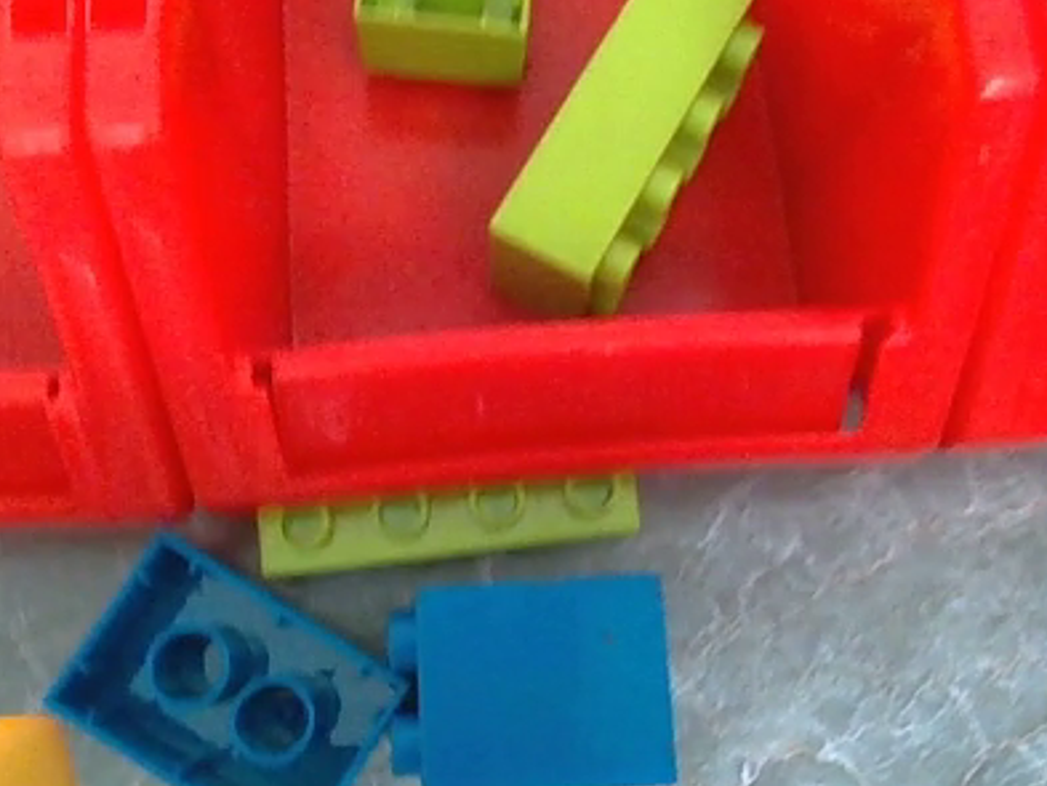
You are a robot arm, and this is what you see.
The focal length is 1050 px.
Would it be a mistake to describe the lime green studded plastic brick near [619, 150] as being to the right of the blue lego near [201, 678] in this photo?
=> No
If the aim is to nudge the lime green studded plastic brick near [619, 150] so it ends up further from the blue lego near [201, 678], should the gripper contact the lime green studded plastic brick near [619, 150] on its right or left side from the camera's perspective?
=> Left
Does a band rising from the image's bottom edge touch the blue lego near [201, 678] before it touches the lime green studded plastic brick near [619, 150]?
=> Yes
